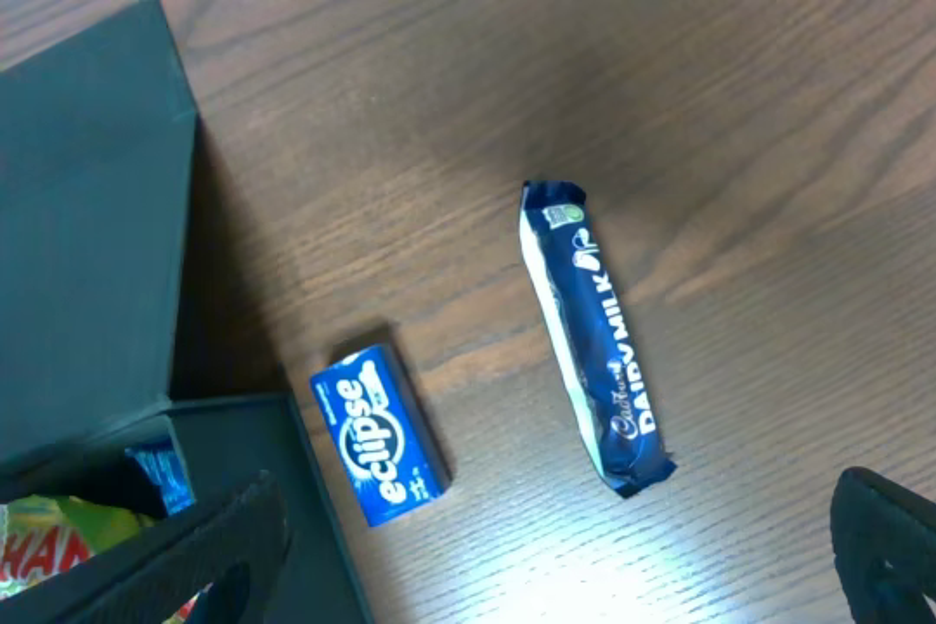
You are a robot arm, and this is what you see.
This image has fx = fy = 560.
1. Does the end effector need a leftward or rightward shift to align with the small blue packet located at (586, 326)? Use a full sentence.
Measured against the claw, the small blue packet located at (586, 326) lies right.
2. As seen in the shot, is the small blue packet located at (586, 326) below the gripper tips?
No.
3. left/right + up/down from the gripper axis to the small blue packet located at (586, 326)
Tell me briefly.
It's 1.5 cm right and 3.9 cm down.
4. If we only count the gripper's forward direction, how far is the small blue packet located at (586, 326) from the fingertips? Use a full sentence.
The gripper's remaining advance to be level with the small blue packet located at (586, 326) is 15.2 cm.
